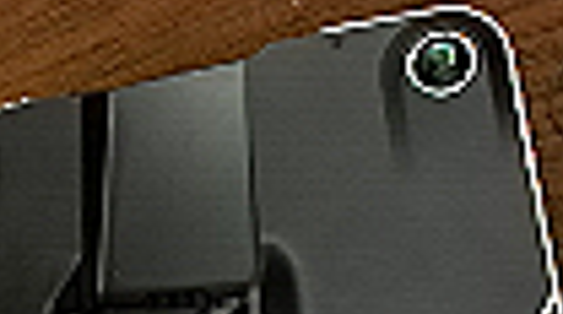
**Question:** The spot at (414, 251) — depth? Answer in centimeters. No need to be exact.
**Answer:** 39 cm

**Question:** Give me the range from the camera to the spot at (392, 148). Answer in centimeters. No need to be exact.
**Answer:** 41 cm

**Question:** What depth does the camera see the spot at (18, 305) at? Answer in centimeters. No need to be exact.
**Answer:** 49 cm

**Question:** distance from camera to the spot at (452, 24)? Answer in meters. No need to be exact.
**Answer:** 0.41 m

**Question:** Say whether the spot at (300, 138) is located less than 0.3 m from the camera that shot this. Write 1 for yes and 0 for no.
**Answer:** 0

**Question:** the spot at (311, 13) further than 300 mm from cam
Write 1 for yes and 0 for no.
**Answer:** 1

